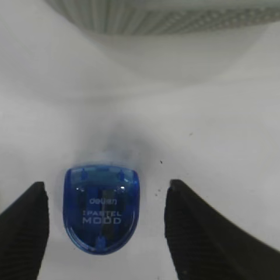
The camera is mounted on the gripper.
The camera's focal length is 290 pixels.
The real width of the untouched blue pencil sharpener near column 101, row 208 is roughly thirty-six millimetres.
